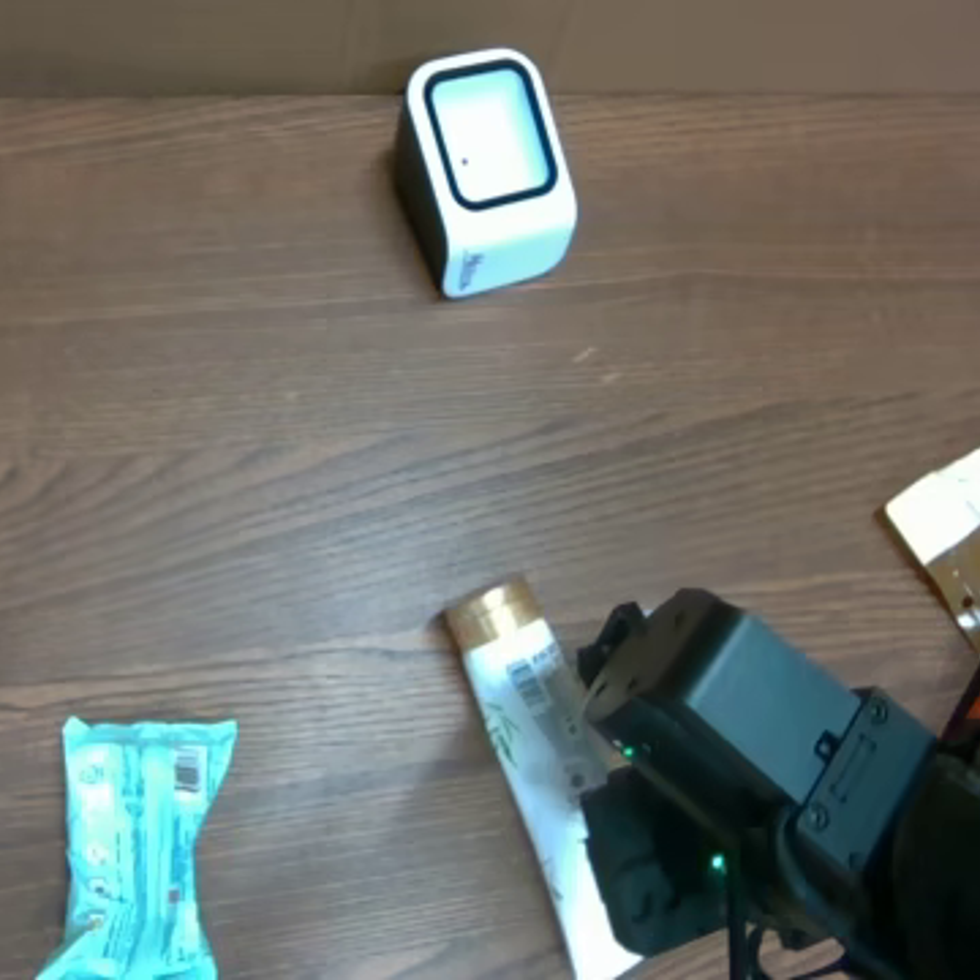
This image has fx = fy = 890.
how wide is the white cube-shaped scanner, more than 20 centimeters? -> Nope.
